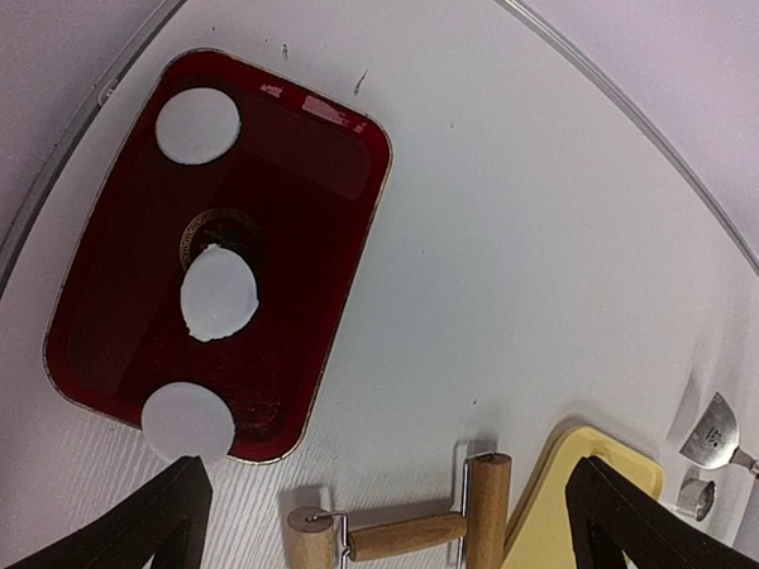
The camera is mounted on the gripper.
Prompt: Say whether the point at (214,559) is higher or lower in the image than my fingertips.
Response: lower

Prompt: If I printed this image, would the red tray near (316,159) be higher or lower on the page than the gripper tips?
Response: higher

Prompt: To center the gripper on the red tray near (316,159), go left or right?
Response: left

